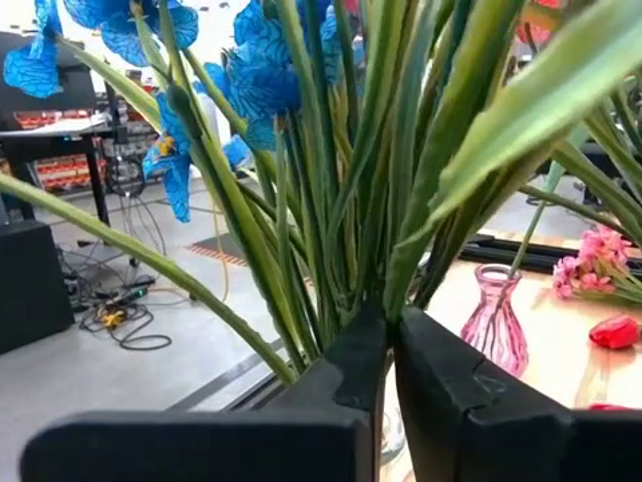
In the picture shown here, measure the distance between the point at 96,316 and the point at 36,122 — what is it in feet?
4.238

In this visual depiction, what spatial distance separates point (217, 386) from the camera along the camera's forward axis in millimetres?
1815

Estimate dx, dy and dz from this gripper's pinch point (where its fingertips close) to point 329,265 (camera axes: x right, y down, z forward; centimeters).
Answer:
(-1.5, -1.4, 0.6)

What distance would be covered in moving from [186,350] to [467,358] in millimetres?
2187

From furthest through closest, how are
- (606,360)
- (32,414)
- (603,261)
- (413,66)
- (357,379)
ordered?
(32,414), (603,261), (606,360), (413,66), (357,379)

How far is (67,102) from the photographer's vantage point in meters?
2.703

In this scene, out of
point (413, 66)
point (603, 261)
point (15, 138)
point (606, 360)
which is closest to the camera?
point (413, 66)

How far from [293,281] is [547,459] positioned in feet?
0.290

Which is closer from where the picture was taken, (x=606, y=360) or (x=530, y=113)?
(x=530, y=113)

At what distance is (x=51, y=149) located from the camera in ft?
9.165

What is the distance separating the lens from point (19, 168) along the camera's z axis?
2.674 m

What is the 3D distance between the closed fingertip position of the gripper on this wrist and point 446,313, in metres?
0.423

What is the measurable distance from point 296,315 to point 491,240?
0.648 meters

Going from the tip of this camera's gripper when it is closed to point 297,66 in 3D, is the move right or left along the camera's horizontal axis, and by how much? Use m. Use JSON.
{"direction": "left", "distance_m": 0.023}

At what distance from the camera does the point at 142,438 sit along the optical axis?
36 mm

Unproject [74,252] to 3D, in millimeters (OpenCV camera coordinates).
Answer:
(-1755, 83, 3196)

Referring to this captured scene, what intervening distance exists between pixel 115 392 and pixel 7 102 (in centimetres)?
175.0

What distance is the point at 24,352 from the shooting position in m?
2.136

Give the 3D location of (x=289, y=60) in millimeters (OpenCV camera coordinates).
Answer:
(-8, -44, 108)

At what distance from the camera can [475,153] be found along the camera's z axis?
8.6cm

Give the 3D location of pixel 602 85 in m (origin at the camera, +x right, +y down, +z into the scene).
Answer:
(0.049, -0.027, 0.072)

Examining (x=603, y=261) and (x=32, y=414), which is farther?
(x=32, y=414)

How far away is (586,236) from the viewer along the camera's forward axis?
51.4 cm

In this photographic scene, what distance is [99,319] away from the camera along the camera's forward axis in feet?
7.926

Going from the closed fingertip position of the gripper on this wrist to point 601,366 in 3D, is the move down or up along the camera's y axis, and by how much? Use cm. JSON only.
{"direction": "down", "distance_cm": 9.8}

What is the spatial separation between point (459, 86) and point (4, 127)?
3218mm

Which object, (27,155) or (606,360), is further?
(27,155)
